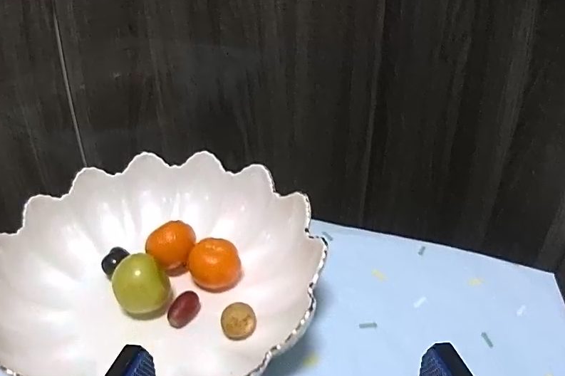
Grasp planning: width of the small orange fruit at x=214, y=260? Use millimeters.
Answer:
45
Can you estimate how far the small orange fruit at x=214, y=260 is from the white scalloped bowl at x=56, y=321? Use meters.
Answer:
0.147
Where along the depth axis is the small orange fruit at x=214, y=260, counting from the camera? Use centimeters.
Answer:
35.3
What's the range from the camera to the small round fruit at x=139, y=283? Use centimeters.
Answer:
32.2
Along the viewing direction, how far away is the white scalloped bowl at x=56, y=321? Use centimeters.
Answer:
33.0
